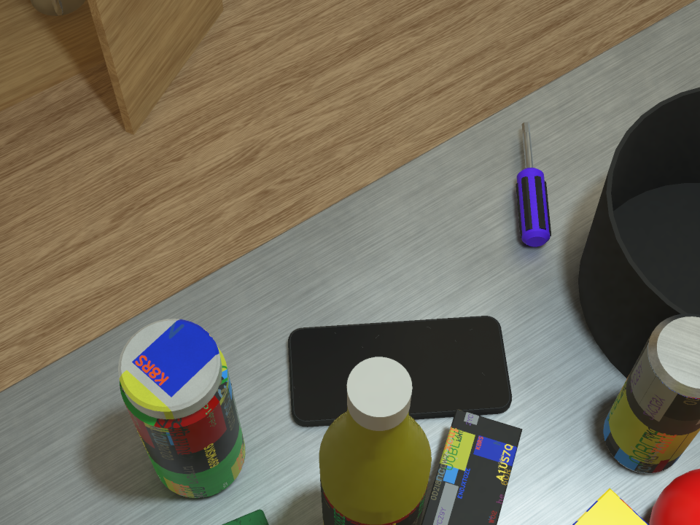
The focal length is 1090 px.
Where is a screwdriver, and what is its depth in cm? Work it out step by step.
Pixel: (532, 198)
Endpoints: (516, 185), (546, 182)
Span in the image = √((546 - 516)² + (185 - 182)²) = 30 px
Physical span ≈ 2.2 cm
Depth = focal length × physical span / span in the image = 1090 × 2.2 / 30 = 79.9 cm
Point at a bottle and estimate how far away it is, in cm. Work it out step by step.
Pixel: (375, 452)
Endpoints: (321, 440), (428, 440)
Span in the image = 428 - 321 = 107 px
Physical span ≈ 5.6 cm
Depth = focal length × physical span / span in the image = 1090 × 5.6 / 107 = 57.0 cm
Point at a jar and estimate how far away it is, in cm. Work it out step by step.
Pixel: (183, 406)
Endpoints: (132, 420), (233, 397)
Span in the image = √((233 - 132)² + (420 - 397)²) = 104 px
Physical span ≈ 5.8 cm
Depth = focal length × physical span / span in the image = 1090 × 5.8 / 104 = 60.8 cm
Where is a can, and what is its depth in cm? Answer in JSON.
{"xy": [658, 399], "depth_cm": 62.8}
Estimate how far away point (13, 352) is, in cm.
144.0
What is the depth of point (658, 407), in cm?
63.4
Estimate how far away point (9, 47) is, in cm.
168.3
